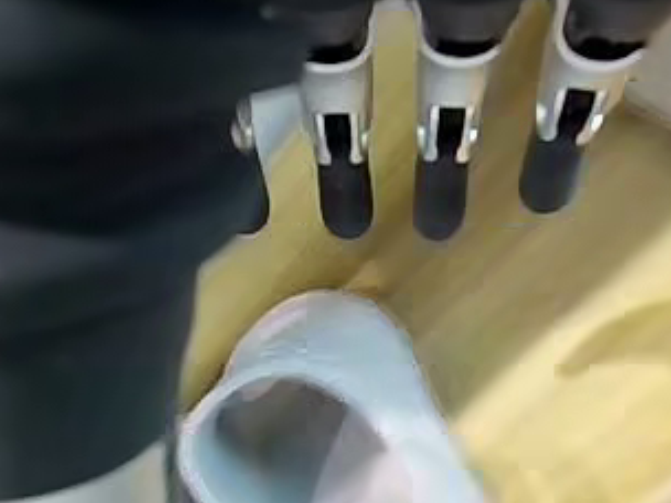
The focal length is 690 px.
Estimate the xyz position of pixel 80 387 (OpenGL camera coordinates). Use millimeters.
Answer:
(-20, -11, -53)

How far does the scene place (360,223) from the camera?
18.1 cm

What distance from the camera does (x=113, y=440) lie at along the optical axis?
57mm

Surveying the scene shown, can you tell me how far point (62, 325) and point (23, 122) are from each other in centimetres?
1.5

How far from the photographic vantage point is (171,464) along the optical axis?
6.9 centimetres

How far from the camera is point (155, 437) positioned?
0.062 m

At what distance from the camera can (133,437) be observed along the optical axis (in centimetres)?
5.9

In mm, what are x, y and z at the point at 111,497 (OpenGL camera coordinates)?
(-20, -22, -59)

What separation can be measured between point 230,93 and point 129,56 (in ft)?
0.037

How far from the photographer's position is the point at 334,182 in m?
0.168

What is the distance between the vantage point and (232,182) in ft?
0.202

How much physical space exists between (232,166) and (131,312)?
16mm

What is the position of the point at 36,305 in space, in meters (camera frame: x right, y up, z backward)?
(-0.021, -0.004, -0.049)

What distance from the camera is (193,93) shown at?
0.171 feet

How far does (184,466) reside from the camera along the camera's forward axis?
0.725ft
